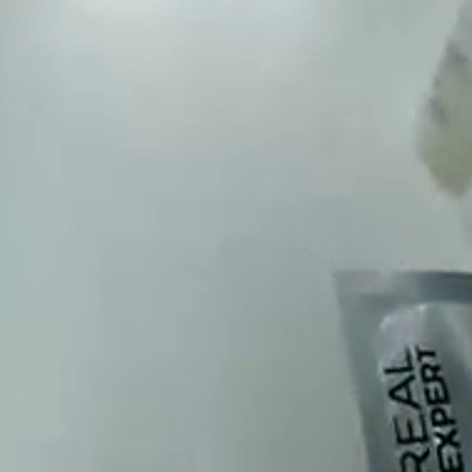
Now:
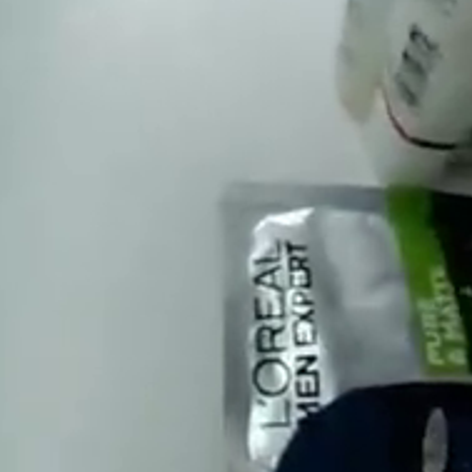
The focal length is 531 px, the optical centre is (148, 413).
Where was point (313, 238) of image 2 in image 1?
[440, 341]
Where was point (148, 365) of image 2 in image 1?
out of view
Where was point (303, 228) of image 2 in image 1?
[427, 328]
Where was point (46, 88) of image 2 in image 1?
[88, 136]
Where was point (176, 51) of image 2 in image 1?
[239, 98]
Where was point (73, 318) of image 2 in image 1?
[183, 452]
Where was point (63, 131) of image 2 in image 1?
[123, 193]
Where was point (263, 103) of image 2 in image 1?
[353, 169]
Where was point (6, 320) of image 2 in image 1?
[89, 455]
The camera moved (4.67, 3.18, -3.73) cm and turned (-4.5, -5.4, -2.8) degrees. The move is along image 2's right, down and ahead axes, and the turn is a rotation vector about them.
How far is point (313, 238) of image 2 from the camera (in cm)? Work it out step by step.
Match in image 1: (440, 341)
Lens distortion: too large to triangulate
Depth: about 17.0 cm
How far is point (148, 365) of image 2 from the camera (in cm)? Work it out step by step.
Match in image 1: out of view, so can't triangulate
Depth: about 16.6 cm
